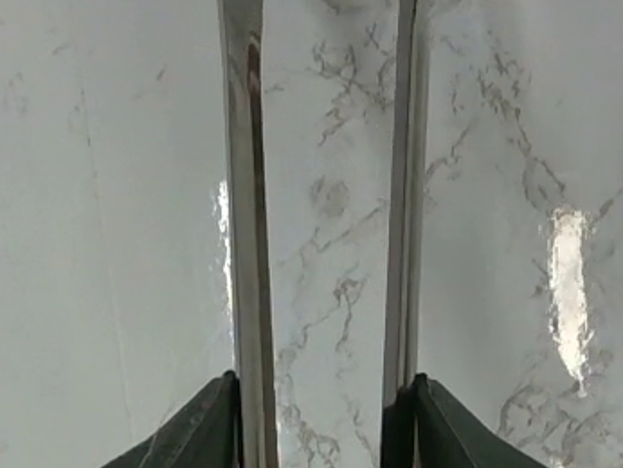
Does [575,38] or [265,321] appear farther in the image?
[265,321]

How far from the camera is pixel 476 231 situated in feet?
0.717

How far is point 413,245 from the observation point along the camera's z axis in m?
0.223

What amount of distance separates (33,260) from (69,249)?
0.015 m

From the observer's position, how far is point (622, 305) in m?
0.212

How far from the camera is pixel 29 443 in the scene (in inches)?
10.37

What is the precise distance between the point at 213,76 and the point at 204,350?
3.59 inches

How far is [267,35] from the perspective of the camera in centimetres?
22.5

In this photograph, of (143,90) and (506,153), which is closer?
(506,153)

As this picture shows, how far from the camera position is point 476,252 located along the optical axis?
0.719 ft

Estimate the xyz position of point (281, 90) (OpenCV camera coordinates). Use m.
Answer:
(-0.009, -0.044, 0.226)

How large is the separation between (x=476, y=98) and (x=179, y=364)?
0.133m

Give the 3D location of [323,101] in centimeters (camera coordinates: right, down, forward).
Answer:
(0.4, -4.1, 22.4)

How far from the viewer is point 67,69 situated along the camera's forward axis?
0.241 meters

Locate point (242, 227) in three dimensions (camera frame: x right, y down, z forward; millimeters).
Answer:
(-23, -2, 234)

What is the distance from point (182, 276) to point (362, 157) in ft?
0.241

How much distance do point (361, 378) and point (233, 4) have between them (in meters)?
0.126

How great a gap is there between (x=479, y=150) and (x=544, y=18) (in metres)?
0.041

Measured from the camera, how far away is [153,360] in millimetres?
248

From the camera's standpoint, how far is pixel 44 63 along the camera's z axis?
0.243m

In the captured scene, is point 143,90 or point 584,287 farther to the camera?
point 143,90
